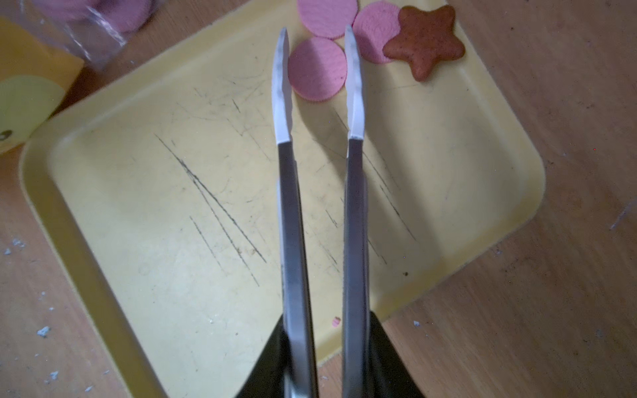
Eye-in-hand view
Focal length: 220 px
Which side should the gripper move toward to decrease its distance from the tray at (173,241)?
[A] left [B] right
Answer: [A] left
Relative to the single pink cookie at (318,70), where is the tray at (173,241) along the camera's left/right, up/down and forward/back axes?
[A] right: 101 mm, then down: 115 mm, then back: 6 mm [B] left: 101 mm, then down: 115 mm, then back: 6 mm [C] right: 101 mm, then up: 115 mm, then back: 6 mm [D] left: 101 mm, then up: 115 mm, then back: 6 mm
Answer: [B] left: 101 mm, then down: 115 mm, then back: 6 mm
